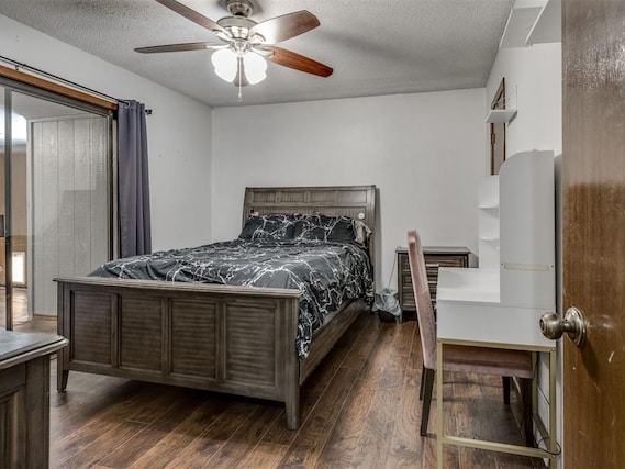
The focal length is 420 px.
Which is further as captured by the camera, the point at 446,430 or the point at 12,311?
the point at 12,311

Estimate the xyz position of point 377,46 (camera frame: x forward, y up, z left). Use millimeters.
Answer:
(3451, 1543, -533)

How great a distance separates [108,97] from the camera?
3.79 m

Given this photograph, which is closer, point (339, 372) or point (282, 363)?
point (282, 363)

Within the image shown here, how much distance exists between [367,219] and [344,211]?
28 cm

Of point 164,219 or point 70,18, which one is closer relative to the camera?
point 70,18

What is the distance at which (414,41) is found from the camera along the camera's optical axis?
132 inches

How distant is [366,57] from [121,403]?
127 inches

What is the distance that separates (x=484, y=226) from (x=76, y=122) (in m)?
3.44

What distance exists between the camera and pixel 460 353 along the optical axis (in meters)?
1.83

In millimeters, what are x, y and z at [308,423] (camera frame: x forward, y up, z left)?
(2196, -986, 22)

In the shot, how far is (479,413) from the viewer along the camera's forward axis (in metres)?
2.28

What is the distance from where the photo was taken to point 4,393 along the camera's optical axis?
0.80m

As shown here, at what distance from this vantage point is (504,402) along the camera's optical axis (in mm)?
2391

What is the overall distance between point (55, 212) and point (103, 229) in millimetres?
438

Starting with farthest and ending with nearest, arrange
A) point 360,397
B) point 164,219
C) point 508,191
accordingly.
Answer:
point 164,219, point 360,397, point 508,191

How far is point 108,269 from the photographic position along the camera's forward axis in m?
2.65

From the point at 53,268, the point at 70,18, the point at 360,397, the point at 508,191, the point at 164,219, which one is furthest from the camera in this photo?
the point at 164,219

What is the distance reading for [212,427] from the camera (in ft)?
7.08

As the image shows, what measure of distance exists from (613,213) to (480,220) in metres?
2.54

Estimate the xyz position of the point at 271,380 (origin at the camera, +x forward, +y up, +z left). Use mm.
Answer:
(2179, -756, 210)

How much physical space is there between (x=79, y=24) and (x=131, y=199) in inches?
56.6

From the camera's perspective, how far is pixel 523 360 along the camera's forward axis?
70.0 inches
